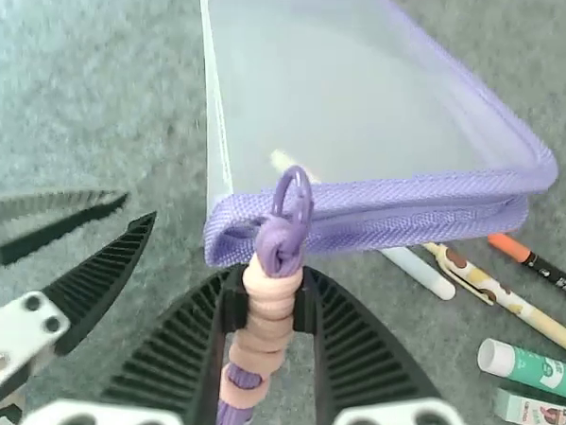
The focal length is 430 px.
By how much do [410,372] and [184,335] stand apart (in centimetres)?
5.0

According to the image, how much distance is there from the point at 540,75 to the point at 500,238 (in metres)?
0.117

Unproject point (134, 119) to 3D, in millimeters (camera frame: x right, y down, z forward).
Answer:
(-100, -63, 291)

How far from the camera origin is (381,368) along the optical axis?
91 mm

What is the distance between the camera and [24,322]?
158mm

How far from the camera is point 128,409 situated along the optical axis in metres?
0.076

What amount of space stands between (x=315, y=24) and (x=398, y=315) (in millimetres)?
200

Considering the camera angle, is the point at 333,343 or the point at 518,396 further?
the point at 518,396

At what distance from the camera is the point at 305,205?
0.402 ft

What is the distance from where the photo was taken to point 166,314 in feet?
0.347

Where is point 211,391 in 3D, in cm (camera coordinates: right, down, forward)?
(-1.5, 3.8, 9.2)

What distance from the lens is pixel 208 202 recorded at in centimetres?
27.9

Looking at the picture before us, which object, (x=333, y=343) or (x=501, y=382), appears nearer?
(x=333, y=343)

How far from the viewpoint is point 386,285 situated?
28.0 cm

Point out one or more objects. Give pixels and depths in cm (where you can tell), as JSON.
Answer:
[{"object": "pouch", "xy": [367, 106]}, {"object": "small eraser", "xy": [541, 413], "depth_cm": 26.1}, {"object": "glue stick", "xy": [532, 365], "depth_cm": 26.0}]

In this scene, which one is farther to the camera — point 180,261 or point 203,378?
point 180,261

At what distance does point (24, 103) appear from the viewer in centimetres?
29.4
